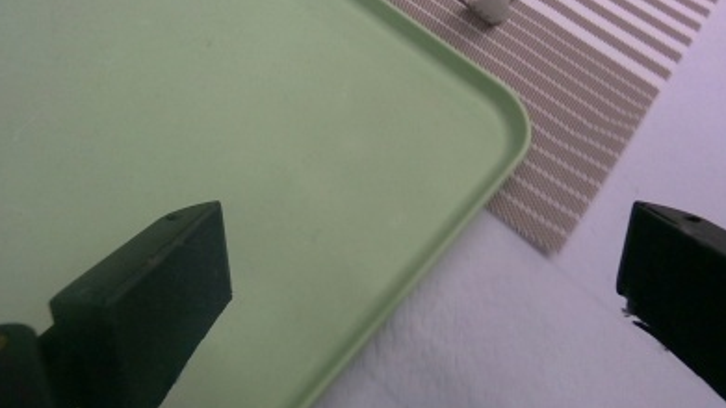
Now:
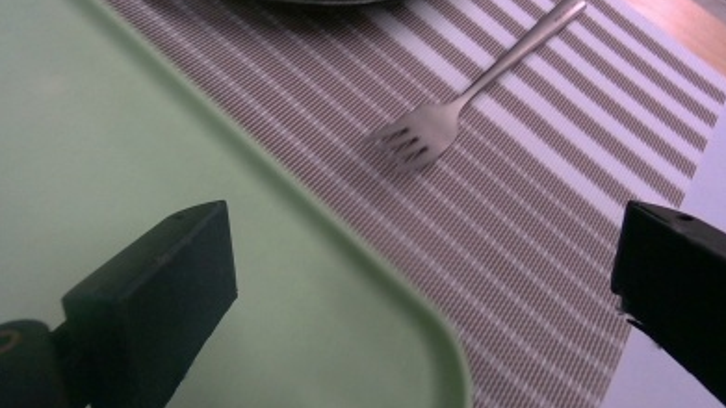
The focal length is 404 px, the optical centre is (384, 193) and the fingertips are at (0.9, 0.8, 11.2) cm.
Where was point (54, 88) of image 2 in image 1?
out of view
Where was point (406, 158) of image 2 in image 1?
[475, 24]
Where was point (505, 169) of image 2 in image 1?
[544, 35]
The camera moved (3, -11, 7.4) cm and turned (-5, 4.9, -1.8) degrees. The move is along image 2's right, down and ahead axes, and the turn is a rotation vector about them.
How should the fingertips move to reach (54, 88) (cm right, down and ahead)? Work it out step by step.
Same point in image 1: out of view, so can't triangulate
Estimated depth ≈ 14.2 cm
Right of the camera = (x − centre x) × depth ÷ focal length = (54 − 384) × 14.2 ÷ 404 = -11.6 cm
Down from the camera = (y − centre y) × depth ÷ focal length = (88 − 193) × 14.2 ÷ 404 = -3.7 cm
Offset = (right, down, depth) − fingertips = (-11.6, -3.7, 14.2) − (0.9, 0.8, 11.2) = (-12.5, -4.5, 3.0) cm
Would closing now pinch that exact spot? no
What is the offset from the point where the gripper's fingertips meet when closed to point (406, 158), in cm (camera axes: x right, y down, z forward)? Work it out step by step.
Same point in image 1: (475, 24)
Lens distortion: small
Corrected for the turn = (475, 24) rotated by (5, -4.9, 1.8) degrees = (448, -13)
Disparity in y = -13 − 158 = -171 px
Pixels from centre = -13 − 193 = -206 px
Depth = (focal length × move down − pixels from centre × move ahead) ÷ disparity = (404 × (-11) − (-206) × 7.4) ÷ (-171) = (-4444 − (-1524.4)) ÷ (-171) = -2919.6 ÷ (-171) = 17.1 cm
Right of the camera = (x − centre x) × depth ÷ focal length = (406 − 384) × 17.1 ÷ 404 = 0.9 cm
Down from the camera = (y − centre y) × depth ÷ focal length = (158 − 193) × 17.1 ÷ 404 = -1.5 cm
Offset = (right, down, depth) − fingertips = (0.9, -1.5, 17.1) − (0.9, 0.8, 11.2) = (0.0, -2.3, 5.9) cm
Would closing now pinch that exact spot? no
